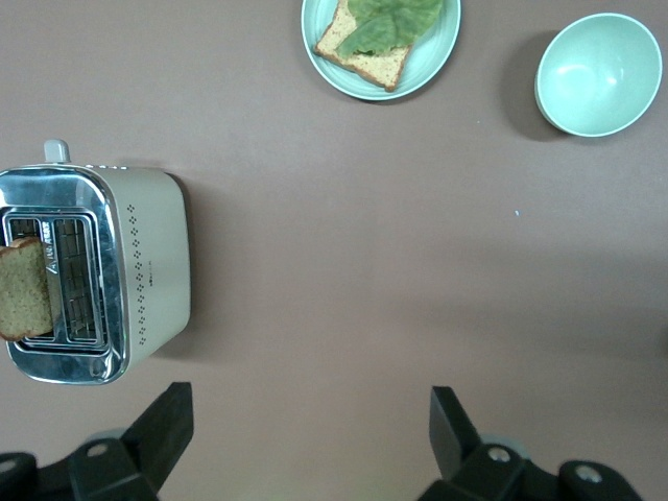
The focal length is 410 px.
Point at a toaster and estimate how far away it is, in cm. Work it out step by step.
Position in the image: (110, 224)
Edge pixels: (88, 165), (104, 383)
Apparent size = √((104 − 88)² + (383 − 165)²) = 219 px
Actual size ≈ 24.6 cm
Distance from the camera = focal length × actual size / apparent size = 410 × 24.6 / 219 = 46.1 cm
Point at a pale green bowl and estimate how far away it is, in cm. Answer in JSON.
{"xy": [599, 68], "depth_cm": 49.7}
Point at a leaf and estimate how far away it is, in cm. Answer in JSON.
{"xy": [388, 23], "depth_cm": 48.8}
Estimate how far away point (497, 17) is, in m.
0.51
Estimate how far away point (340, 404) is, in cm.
62.4
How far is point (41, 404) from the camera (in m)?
0.68
